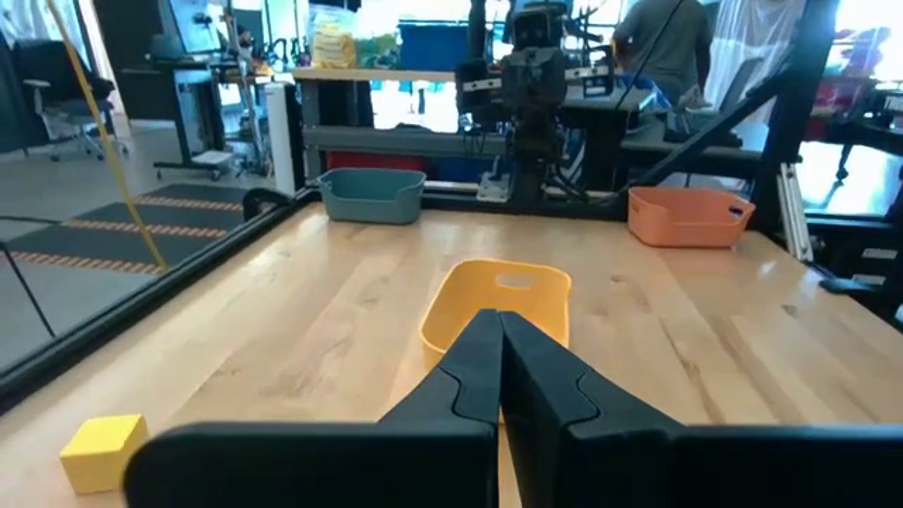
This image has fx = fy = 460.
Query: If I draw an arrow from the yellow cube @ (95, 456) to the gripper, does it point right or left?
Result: right
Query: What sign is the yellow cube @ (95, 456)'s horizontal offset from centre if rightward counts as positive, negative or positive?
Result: negative
